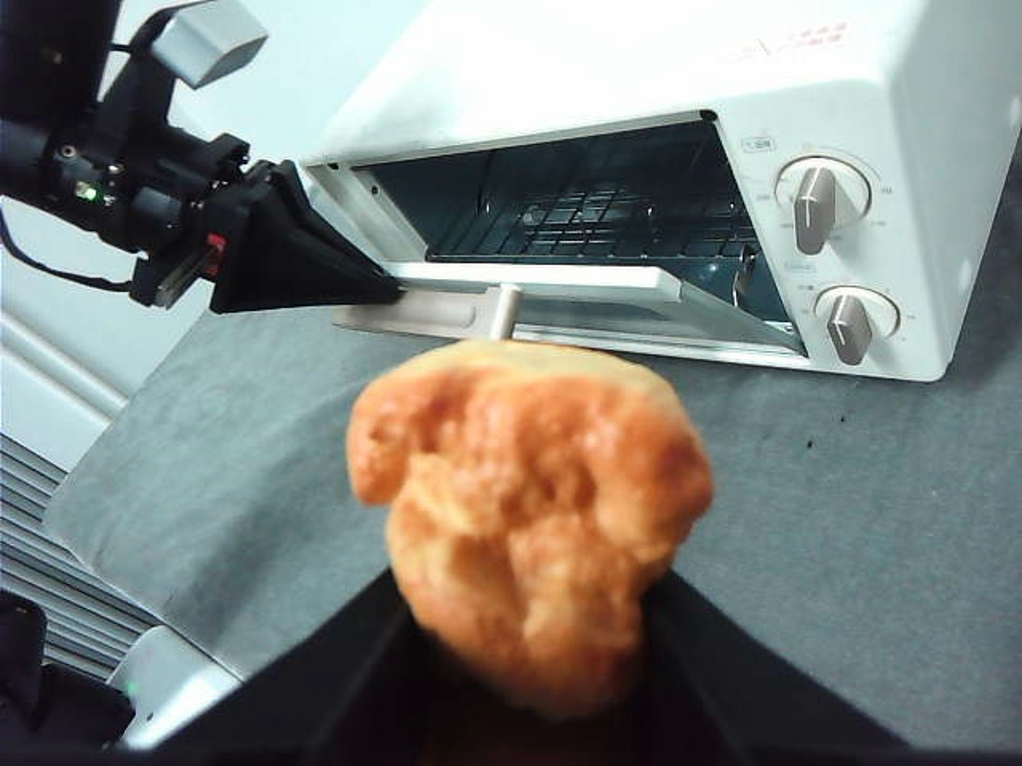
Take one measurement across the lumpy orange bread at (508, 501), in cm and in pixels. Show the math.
Real span: about 4.3 cm
Edge pixels: (349, 428), (662, 573)
Span in the image = sqrt((662 - 349)^2 + (573 - 428)^2) = 345 px
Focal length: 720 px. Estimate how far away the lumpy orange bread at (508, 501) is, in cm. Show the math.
Distance from the camera = focal length * real span / span in the image = 720 * 4.3 / 345 = 9.0 cm
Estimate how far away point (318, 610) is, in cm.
50.7
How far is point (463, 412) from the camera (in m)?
0.087
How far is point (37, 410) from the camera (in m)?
1.435
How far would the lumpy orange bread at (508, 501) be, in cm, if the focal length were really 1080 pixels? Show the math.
Distance from the camera = focal length * real span / span in the image = 1080 * 4.3 / 345 = 13.5 cm
